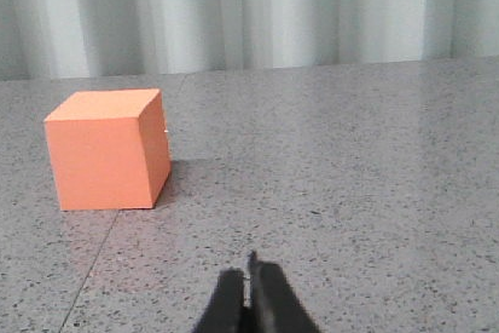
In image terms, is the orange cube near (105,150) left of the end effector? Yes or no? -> yes
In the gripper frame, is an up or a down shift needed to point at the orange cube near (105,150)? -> down
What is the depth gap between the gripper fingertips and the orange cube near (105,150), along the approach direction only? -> about 24.6cm
